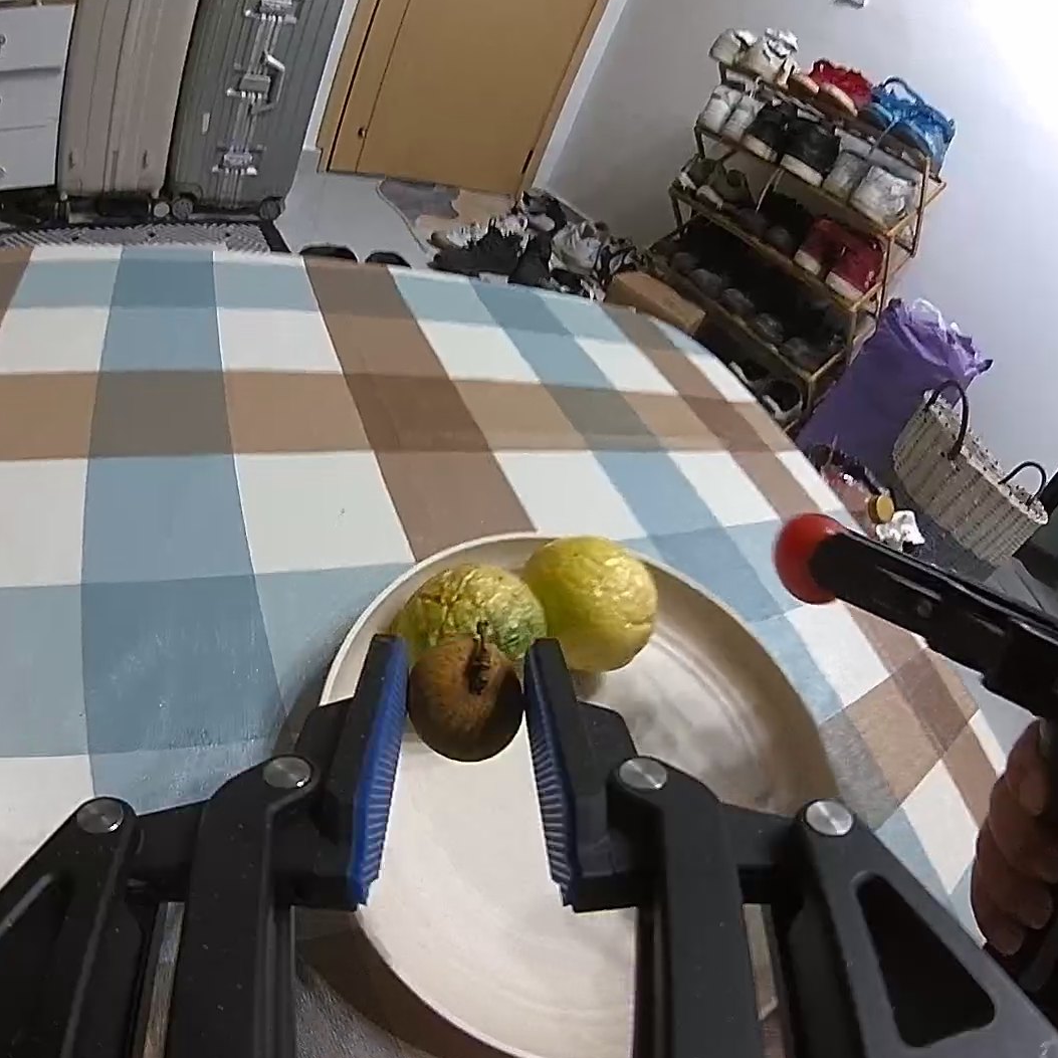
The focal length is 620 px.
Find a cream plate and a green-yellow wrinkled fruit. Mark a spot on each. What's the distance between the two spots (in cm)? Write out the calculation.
Cream plate: at (467, 914), depth ≈ 15.0 cm
Green-yellow wrinkled fruit: at (595, 588), depth ≈ 20.4 cm
Difference across the image ≈ 10.1 cm
Depth difference = 20.4 − 15.0 = 5.4 cm
Total distance = √(difference across the image² + depth difference²) = √(10.1² + 5.4²) = 11.5 cm
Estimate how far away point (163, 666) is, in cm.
17.9
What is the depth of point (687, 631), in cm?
25.1
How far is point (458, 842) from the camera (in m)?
0.17
